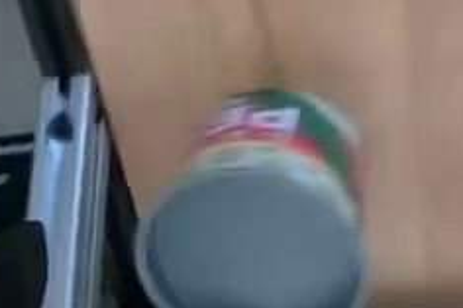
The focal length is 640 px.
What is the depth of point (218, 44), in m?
0.20
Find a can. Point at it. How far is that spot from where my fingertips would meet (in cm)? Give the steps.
Where the fingertips would meet: at (281, 243), depth ≈ 10.9 cm
Can: at (250, 246), depth ≈ 17.0 cm
Ahead = object depth - fingertip depth = 17.0 - 10.9 = 6.1 cm
Right of the fingertips ≈ -0.2 cm
Down from the fingertips ≈ 1.1 cm
Total distance = sqrt(ahead^2 + right^2 + down^2) = sqrt(6.1^2 + (-0.2)^2 + 1.1^2) = 6.2 cm
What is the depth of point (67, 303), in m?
0.20
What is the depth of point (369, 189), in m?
0.22
